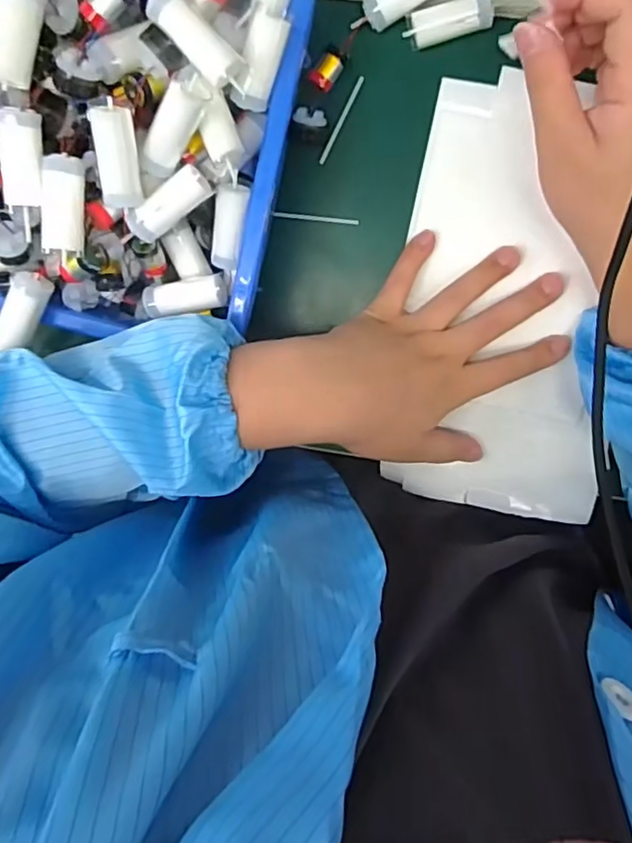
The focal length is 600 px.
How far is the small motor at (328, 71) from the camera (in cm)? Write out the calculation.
Edge pixels: (338, 50), (315, 88)
Physical size ≈ 2.8 cm
Size in the image = √((338 - 315)² + (88 - 50)²) = 44 px
Depth = focal length × physical size / size in the image = 600 × 2.8 / 44 = 38.2 cm
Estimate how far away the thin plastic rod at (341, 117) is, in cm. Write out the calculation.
Edge pixels: (363, 75), (319, 165)
Physical size ≈ 6.5 cm
Size in the image = √((363 - 319)² + (165 - 75)²) = 100 px
Depth = focal length × physical size / size in the image = 600 × 6.5 / 100 = 39.0 cm
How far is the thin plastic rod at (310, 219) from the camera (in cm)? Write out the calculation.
Edge pixels: (272, 214), (359, 223)
Physical size ≈ 5.8 cm
Size in the image = √((359 - 272)² + (223 - 214)²) = 87 px
Depth = focal length × physical size / size in the image = 600 × 5.8 / 87 = 40.0 cm
